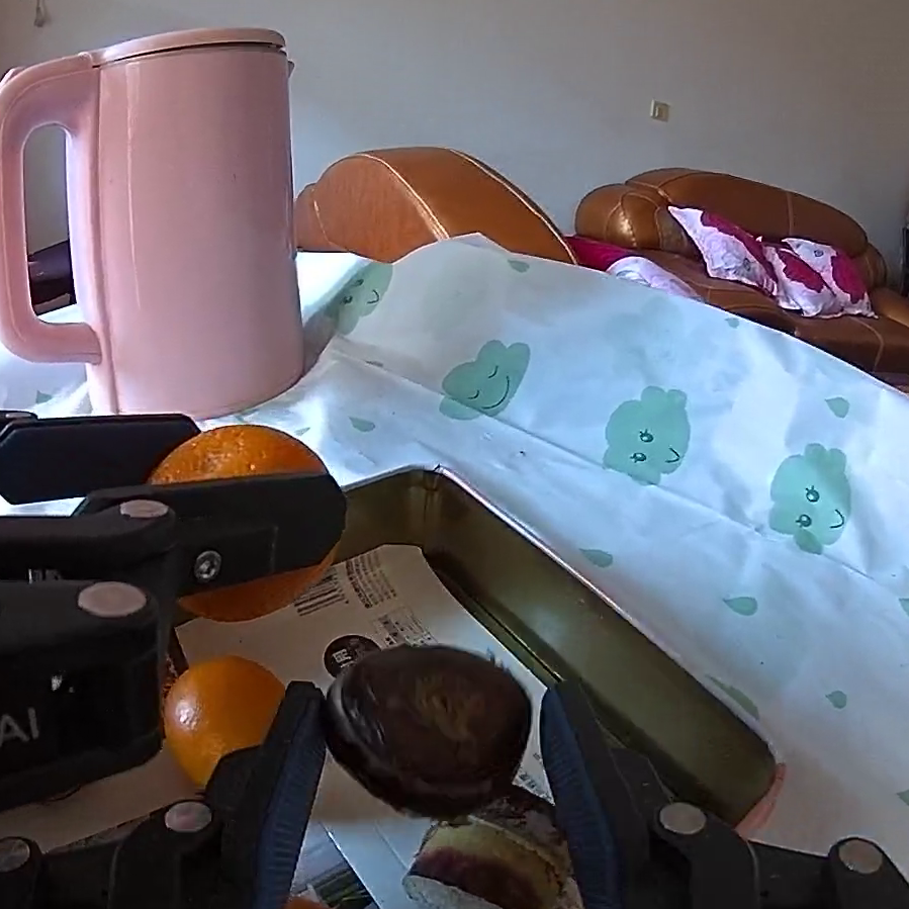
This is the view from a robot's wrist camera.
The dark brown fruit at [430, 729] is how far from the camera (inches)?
4.1

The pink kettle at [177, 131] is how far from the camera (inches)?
9.3

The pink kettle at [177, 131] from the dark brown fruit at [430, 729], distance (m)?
0.294

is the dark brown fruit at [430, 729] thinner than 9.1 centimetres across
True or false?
true

